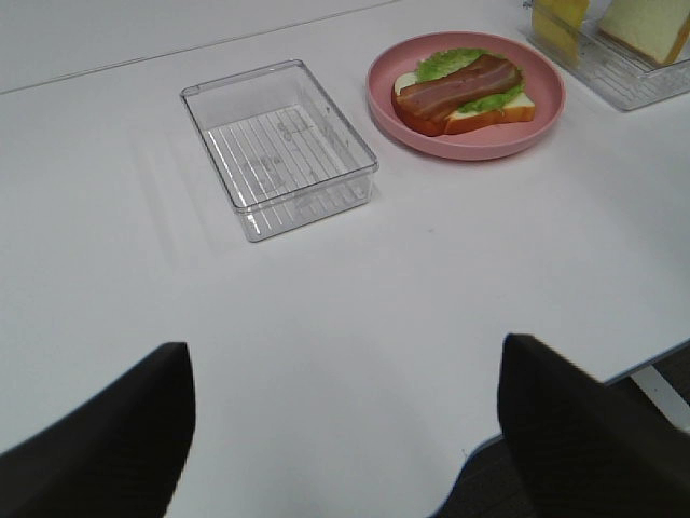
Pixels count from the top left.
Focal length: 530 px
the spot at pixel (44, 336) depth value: 16.1 in.
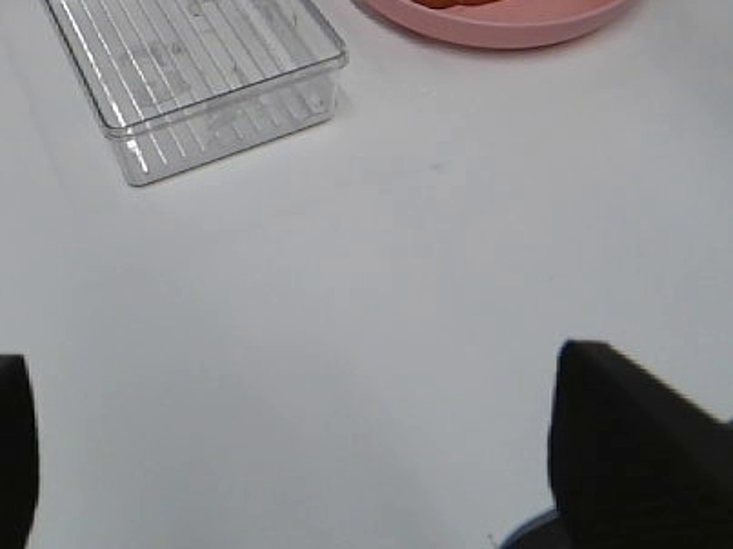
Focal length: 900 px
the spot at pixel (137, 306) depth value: 16.5 in.
